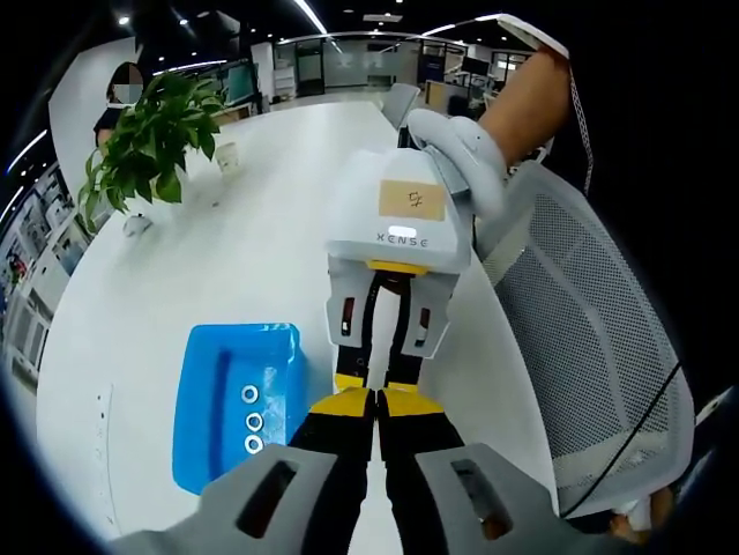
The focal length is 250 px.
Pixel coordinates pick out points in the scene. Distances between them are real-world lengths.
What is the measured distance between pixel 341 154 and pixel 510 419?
0.656 m

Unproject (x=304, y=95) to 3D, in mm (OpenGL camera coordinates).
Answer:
(-1742, 4615, -4678)

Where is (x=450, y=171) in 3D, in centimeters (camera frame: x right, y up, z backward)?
(3.3, 4.5, -9.2)

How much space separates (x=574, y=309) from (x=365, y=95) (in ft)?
18.771

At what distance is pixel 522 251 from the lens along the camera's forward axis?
0.306 meters

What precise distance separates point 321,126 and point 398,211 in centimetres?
94.3

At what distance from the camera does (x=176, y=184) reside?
319mm

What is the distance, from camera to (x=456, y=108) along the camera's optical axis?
152.64 inches

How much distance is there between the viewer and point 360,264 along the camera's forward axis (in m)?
0.153

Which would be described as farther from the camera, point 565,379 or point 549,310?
point 549,310

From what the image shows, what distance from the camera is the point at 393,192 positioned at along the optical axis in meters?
0.091

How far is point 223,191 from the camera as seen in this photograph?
0.483 meters

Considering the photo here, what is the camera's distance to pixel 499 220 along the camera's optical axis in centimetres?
32.0

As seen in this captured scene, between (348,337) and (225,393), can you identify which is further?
(225,393)

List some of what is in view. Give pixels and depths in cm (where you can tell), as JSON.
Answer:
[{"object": "potted plant", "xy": [149, 140]}, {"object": "blue container", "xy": [214, 383], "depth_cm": 20.4}, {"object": "grey mesh chair", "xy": [589, 348]}]

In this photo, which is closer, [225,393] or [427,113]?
[427,113]

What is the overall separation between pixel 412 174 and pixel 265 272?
0.280 m

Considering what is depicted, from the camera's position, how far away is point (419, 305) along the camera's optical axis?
0.523 feet
